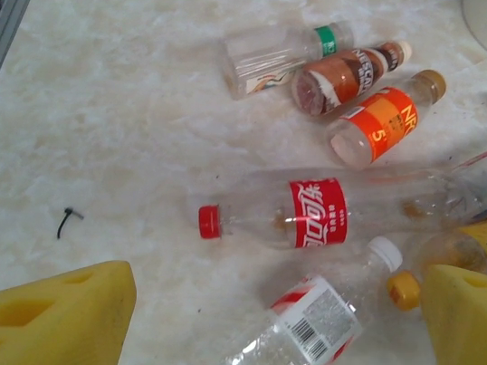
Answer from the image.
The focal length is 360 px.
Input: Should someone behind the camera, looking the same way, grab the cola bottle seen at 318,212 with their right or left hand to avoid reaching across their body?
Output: right
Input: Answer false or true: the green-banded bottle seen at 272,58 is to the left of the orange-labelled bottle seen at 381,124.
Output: true
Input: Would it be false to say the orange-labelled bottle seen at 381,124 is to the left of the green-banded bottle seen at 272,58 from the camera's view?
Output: yes
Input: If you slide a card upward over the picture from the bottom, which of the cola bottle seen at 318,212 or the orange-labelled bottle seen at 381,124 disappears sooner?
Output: the cola bottle
